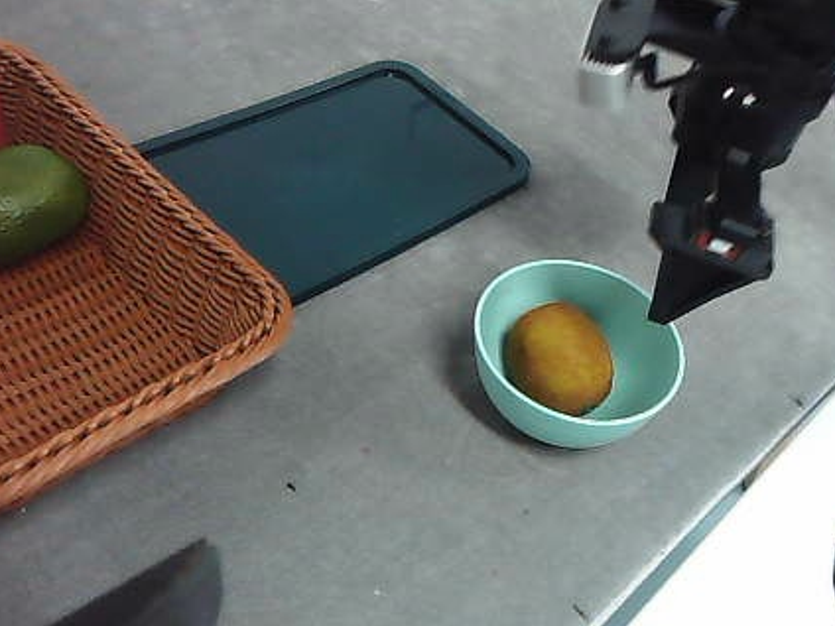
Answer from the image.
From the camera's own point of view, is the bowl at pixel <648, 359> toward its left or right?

right

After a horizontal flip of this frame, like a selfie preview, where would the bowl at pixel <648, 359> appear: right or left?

left

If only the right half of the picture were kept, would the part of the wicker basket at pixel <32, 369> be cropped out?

yes

